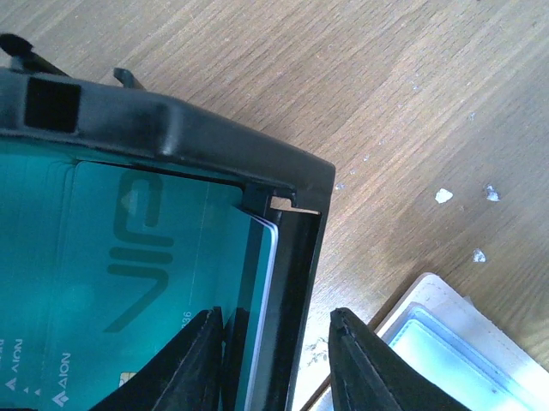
the spot at pixel (217, 101) camera distance = 4.9 inches
estimated depth of the spot at pixel (154, 270) = 4.4 inches
the spot at pixel (417, 324) depth (from camera) = 5.5 inches
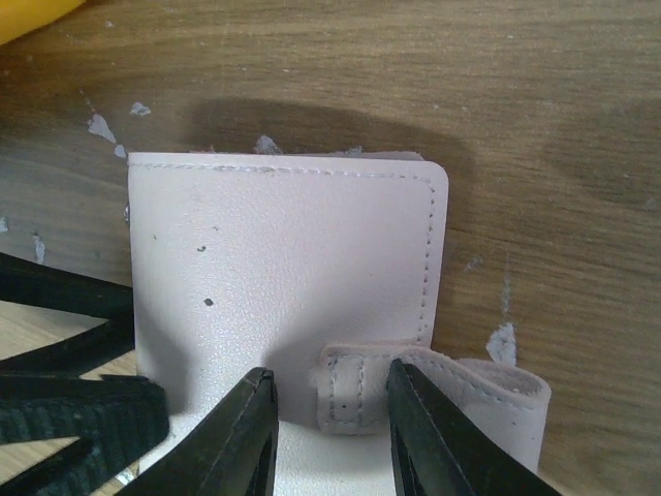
the spot at pixel (603, 313) camera distance = 3.4 inches
estimated depth of the spot at pixel (254, 445) = 3.1 inches
the spot at pixel (370, 453) depth (from camera) = 3.7 inches
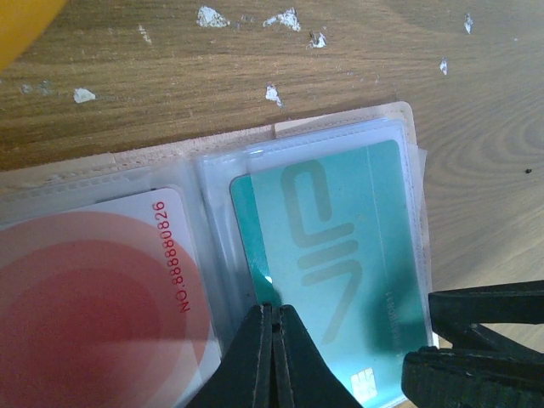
the spot at pixel (333, 129) camera distance = 4.0 inches
estimated depth of the spot at pixel (291, 107) = 4.0 inches
the spot at pixel (517, 252) depth (from camera) = 7.1 inches
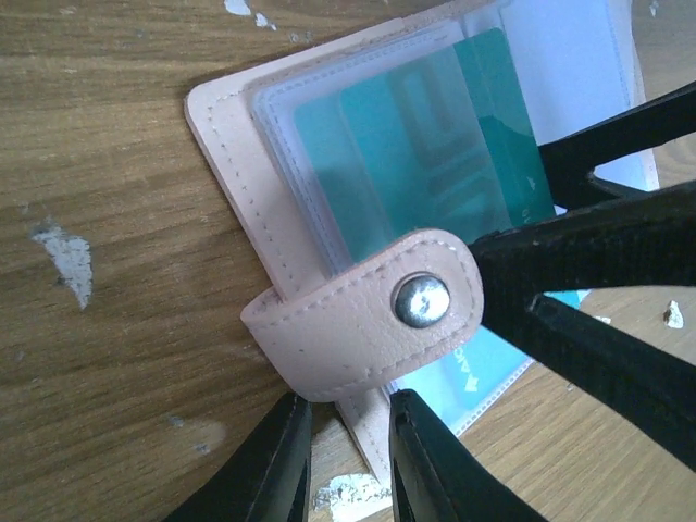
the spot at pixel (353, 157) camera distance = 3.6 inches
estimated depth of the spot at pixel (369, 243) = 3.7 inches
the spot at pixel (149, 41) depth (from camera) = 3.1 inches
